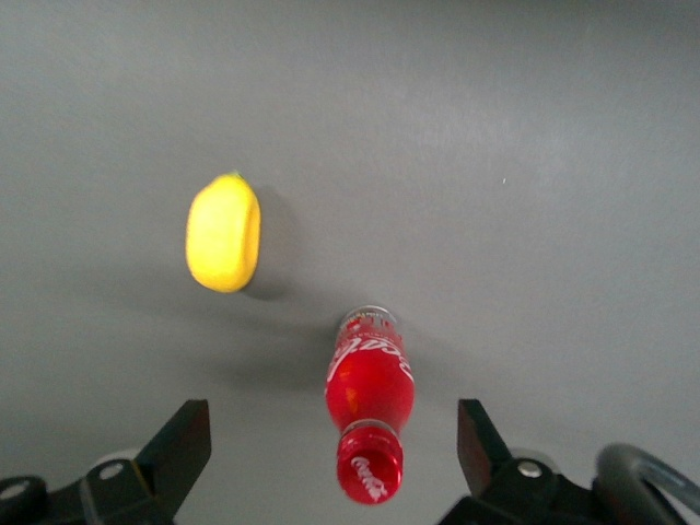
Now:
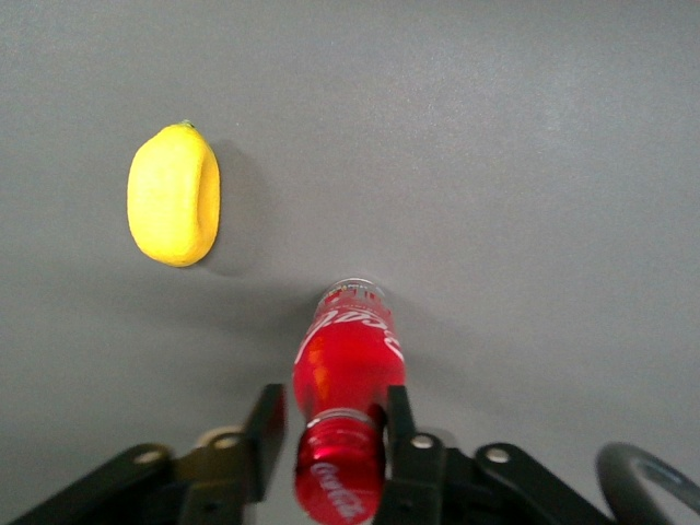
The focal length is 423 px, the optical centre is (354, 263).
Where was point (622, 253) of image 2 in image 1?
[603, 291]
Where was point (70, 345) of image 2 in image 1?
[126, 353]
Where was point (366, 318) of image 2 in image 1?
[385, 346]
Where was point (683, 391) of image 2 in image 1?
[653, 413]
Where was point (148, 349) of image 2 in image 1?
[192, 359]
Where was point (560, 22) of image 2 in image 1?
[553, 96]
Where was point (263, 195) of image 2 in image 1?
[295, 232]
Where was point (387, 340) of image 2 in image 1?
[401, 365]
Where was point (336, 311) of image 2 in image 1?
[359, 338]
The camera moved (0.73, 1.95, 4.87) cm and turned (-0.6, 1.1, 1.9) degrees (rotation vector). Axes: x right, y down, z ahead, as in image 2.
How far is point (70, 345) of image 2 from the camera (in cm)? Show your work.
In image 1: (126, 353)
Lens distortion: small
Corrected for the turn = (126, 353) rotated by (0.6, -1.1, -1.9) degrees = (119, 357)
Parallax in x = 119 − 70 = 49 px
Pixels from centre = 119 − 354 = -235 px
Depth = (focal length × move right − pixels from centre × move ahead) ÷ parallax = (423 × 0.73 − (-235) × 4.87) ÷ 49 = (308.79 − (-1144.45)) ÷ 49 = 1453.24 ÷ 49 = 29.7 cm
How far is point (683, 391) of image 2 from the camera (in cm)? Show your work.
In image 1: (653, 413)
Lens distortion: small
Corrected for the turn = (653, 413) rotated by (0.6, -1.1, -1.9) degrees = (645, 396)
Parallax in x = 645 − 683 = -38 px
Pixels from centre = 645 − 354 = 291 px
Depth = (focal length × move right − pixels from centre × move ahead) ÷ parallax = (423 × 0.73 − 291 × 4.87) ÷ (-38) = (308.79 − 1417.17) ÷ (-38) = -1108.38 ÷ (-38) = 29.2 cm
